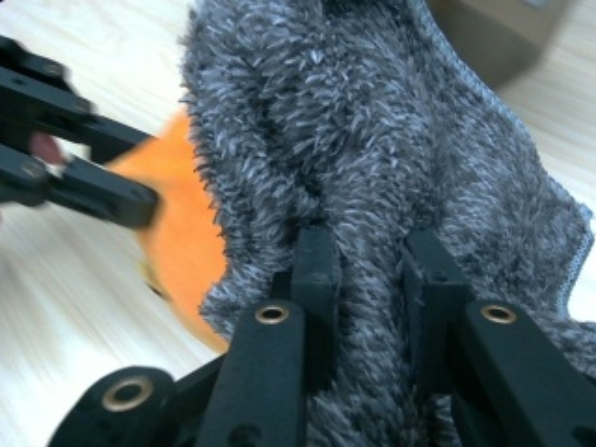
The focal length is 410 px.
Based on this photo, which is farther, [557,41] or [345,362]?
[557,41]

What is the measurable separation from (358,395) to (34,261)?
0.847ft

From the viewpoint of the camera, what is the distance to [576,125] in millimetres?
254

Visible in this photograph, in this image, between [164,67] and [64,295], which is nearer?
[64,295]

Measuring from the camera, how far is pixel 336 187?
0.313ft

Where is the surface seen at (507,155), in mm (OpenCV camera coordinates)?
(65, -21, 120)

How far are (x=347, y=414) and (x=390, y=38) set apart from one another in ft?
0.313

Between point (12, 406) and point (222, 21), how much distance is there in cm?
22.8

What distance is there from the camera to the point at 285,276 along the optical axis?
0.087 metres

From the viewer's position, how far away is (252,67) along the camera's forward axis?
0.095 metres

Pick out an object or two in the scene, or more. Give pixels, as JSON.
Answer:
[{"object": "orange plush", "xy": [181, 231]}]

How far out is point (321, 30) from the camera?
9.6 centimetres

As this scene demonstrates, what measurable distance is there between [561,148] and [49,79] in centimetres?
29.9

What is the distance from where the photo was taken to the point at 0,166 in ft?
0.512

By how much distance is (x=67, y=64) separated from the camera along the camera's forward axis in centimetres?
37.7

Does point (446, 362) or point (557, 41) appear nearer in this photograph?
point (446, 362)

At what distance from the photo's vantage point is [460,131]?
12.0cm

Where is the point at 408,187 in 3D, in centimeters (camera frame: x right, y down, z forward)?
(2.6, -0.9, 9.4)
